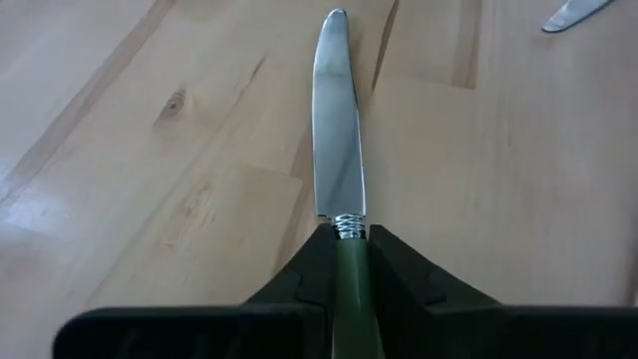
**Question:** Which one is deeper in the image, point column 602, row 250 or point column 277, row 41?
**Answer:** Point column 277, row 41

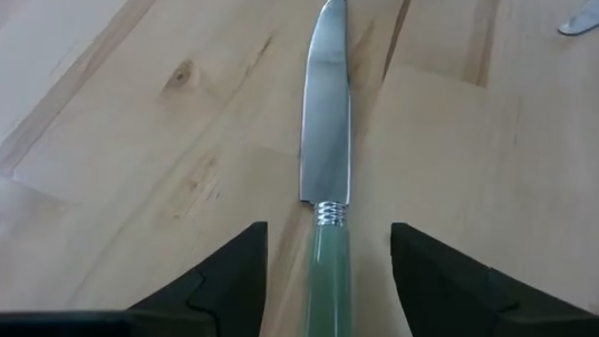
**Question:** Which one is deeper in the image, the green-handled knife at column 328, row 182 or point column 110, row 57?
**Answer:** Point column 110, row 57

